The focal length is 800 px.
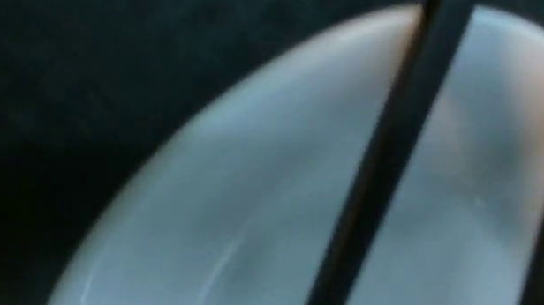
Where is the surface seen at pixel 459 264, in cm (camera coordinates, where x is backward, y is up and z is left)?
(-16.3, -2.2, -3.7)

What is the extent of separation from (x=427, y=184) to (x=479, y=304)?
2.7 centimetres

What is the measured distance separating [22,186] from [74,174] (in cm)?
1.1

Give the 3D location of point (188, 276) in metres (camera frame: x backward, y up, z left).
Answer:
(-0.154, -0.024, 0.016)

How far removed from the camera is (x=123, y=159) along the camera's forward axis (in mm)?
152

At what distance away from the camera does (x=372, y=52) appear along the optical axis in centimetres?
14.9

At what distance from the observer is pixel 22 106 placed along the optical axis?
149mm

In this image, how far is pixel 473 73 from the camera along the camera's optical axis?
6.00 inches

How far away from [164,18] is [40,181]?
39 millimetres

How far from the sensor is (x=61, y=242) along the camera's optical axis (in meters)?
0.153

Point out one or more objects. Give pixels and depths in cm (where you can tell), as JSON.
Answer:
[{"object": "chopsticks", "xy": [366, 180]}, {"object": "dish", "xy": [171, 268], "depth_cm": 15.3}]

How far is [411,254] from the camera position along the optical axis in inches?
6.34

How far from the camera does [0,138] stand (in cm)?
15.0

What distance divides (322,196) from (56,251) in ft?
0.174

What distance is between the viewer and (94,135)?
5.96 inches
